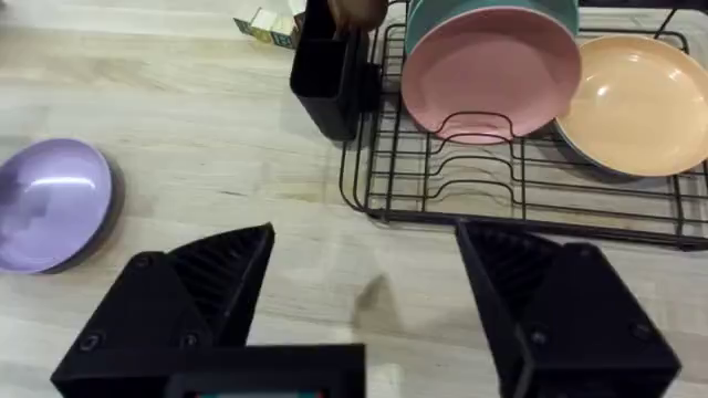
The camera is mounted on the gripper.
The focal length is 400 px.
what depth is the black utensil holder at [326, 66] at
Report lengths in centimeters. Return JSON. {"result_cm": 45.5}
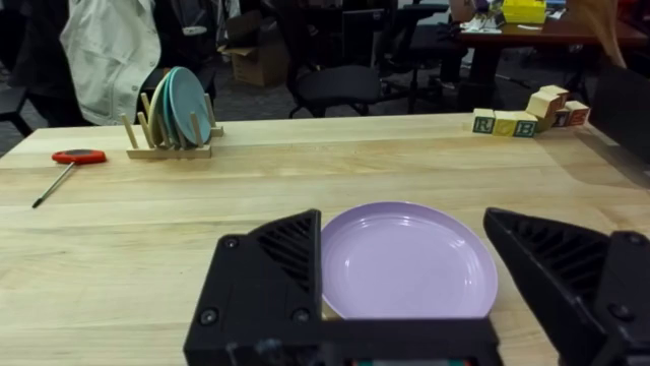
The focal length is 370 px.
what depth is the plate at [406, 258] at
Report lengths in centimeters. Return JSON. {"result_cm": 38.6}
